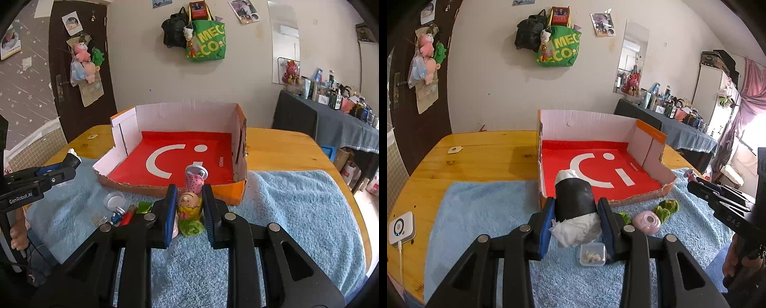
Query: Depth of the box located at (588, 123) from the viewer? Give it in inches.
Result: That's 14.3 inches.
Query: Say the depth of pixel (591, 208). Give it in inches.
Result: Somewhere near 4.1 inches.
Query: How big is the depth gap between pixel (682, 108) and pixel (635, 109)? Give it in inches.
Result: 9.7 inches, approximately.
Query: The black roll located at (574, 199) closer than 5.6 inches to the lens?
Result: yep
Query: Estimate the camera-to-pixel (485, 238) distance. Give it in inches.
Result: 2.4 inches or so.
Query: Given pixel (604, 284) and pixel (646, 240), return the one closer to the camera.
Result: That would be pixel (646, 240).
